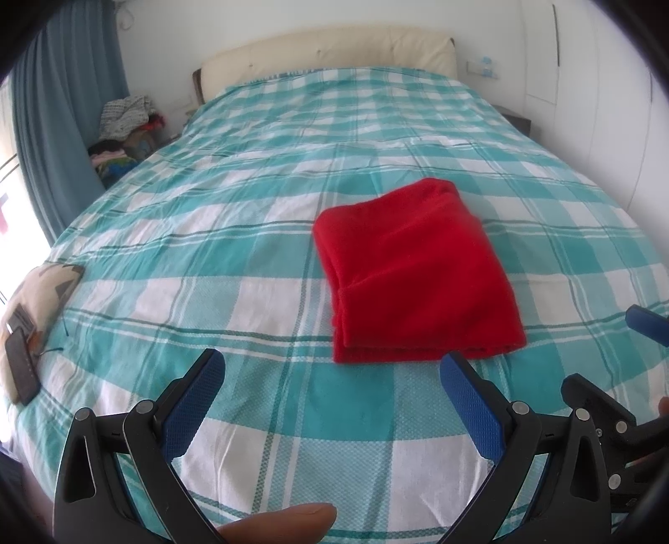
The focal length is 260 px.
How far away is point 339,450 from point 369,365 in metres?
0.078

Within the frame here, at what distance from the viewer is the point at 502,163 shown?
17.36 inches

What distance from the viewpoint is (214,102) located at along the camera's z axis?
3.909 feet

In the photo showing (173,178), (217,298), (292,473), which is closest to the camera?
(292,473)

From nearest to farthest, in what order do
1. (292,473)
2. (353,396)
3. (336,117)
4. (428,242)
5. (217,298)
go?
(292,473) → (353,396) → (428,242) → (217,298) → (336,117)

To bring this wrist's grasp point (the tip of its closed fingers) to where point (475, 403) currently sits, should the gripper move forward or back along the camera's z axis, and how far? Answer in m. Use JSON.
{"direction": "back", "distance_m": 0.060}

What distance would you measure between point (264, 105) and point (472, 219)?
4.172 feet

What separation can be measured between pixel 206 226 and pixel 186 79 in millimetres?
1880

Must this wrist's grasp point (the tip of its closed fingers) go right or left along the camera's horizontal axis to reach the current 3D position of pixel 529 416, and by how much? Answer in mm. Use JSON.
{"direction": "right", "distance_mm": 59}

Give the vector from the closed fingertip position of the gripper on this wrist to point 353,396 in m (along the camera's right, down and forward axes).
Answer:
(0.019, 0.062, 0.065)

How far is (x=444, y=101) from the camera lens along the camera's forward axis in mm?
936

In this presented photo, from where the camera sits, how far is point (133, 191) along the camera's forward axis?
0.645 metres

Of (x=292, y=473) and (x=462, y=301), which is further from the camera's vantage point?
(x=462, y=301)

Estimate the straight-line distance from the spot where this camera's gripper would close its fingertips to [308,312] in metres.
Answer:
0.137

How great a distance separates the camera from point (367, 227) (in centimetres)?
28.7

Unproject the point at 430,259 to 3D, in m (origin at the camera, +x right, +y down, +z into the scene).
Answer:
(0.096, -0.017, 0.236)

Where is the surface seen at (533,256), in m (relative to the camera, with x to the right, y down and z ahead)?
(0.268, -0.028, 0.265)

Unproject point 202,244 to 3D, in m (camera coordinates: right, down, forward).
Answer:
(-0.194, -0.050, 0.354)

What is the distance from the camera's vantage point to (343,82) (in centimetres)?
103.6

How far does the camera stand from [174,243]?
372 millimetres

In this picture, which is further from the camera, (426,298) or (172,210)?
(172,210)

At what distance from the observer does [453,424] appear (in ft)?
0.529

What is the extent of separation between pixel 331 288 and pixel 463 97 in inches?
51.04

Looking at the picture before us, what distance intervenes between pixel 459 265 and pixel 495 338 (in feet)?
0.250

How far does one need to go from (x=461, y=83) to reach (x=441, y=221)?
140.7cm

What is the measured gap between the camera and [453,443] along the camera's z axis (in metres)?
0.150

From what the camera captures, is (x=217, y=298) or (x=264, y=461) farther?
(x=217, y=298)
